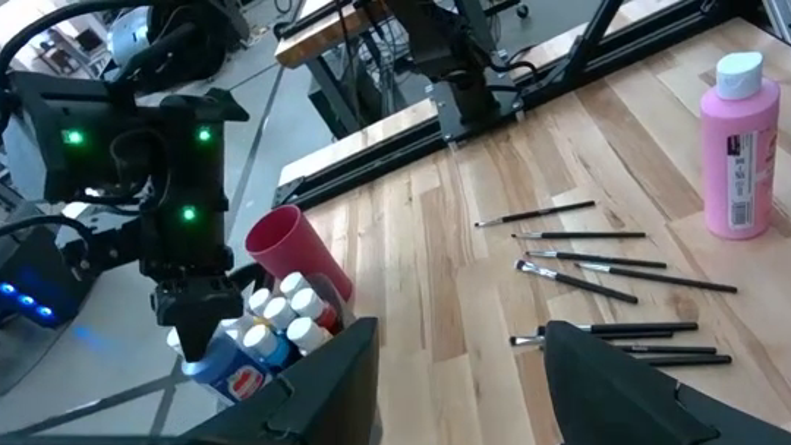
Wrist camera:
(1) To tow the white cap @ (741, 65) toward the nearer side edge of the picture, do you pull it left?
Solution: no
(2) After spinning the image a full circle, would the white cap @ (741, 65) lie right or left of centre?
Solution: right
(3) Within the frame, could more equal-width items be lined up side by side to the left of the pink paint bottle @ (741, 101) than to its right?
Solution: yes
